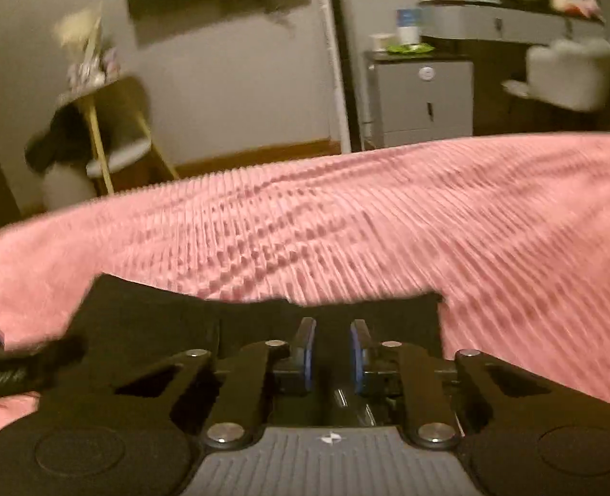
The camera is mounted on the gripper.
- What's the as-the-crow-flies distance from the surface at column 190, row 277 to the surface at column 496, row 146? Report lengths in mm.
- ~478mm
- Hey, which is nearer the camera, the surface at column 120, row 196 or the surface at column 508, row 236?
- the surface at column 508, row 236
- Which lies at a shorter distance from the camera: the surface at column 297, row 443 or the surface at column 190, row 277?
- the surface at column 297, row 443
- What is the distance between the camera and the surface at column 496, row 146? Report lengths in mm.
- ~488mm
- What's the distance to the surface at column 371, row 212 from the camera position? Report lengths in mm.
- ~405mm
